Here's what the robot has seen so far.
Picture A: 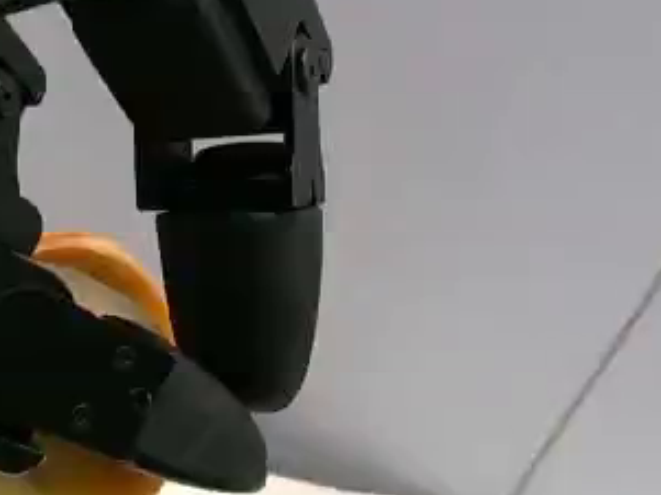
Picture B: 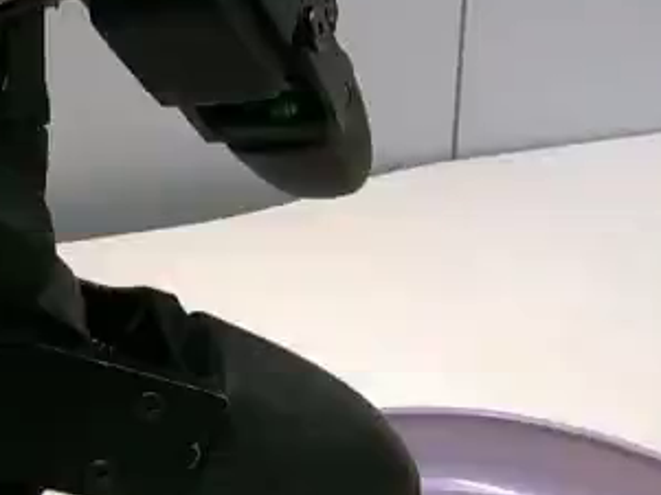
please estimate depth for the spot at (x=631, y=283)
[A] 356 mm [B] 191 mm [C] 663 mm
[A]
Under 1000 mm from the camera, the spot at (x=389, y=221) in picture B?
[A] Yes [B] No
[A]
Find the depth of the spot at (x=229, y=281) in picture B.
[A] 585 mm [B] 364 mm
[B]
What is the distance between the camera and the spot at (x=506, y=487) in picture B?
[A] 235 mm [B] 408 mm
[A]
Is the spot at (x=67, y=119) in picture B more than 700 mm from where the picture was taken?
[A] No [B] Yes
[A]
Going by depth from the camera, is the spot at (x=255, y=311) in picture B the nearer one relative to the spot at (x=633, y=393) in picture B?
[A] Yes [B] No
[B]
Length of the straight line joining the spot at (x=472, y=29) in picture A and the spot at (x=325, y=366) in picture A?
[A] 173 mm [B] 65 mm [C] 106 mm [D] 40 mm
[A]
